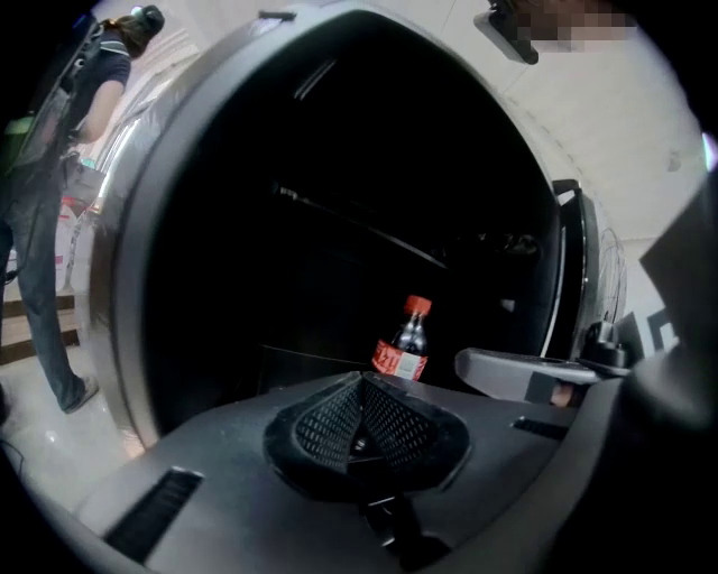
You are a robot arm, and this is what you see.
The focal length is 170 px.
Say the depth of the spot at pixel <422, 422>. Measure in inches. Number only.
2.8
